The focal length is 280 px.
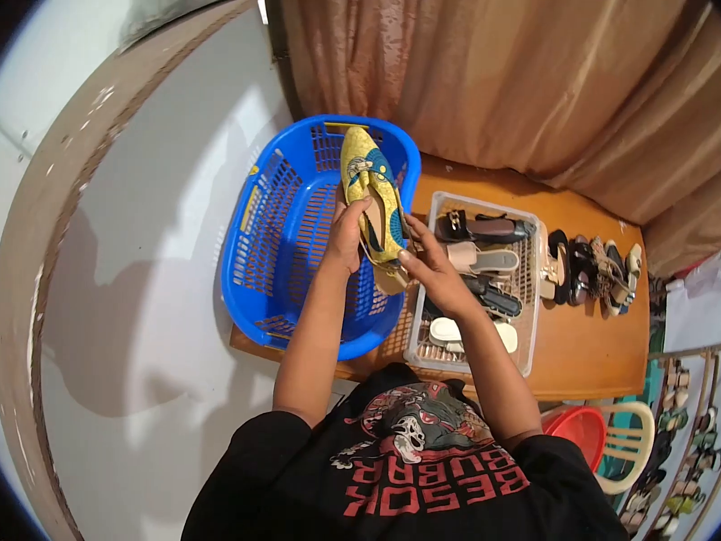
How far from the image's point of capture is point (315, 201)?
2.753ft

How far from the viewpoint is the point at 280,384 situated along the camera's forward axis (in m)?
0.39

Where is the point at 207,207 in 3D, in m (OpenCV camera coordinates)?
(-0.367, -0.148, 0.578)

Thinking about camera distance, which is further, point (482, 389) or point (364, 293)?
point (364, 293)

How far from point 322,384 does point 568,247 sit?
33.60 inches

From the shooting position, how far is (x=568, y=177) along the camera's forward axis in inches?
27.75

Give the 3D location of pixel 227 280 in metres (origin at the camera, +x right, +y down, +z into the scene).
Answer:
(-0.294, 0.022, 0.563)

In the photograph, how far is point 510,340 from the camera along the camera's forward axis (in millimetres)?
613

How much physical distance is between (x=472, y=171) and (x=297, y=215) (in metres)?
0.60

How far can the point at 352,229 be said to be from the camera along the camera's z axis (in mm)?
399

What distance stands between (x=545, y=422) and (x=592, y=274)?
58.3cm

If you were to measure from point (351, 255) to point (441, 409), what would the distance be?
0.877ft

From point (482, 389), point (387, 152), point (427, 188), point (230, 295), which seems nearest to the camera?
point (482, 389)

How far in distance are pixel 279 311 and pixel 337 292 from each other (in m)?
0.38

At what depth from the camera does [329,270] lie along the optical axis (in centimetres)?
40.0

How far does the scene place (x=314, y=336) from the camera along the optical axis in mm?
394

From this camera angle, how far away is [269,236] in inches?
29.09

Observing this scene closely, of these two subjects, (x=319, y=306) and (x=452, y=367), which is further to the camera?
(x=452, y=367)

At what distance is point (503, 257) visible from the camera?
643mm

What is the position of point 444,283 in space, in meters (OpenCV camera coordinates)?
(0.114, 0.018, 0.363)

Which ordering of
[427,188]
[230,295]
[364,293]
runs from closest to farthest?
1. [230,295]
2. [364,293]
3. [427,188]

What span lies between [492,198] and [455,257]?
320 mm
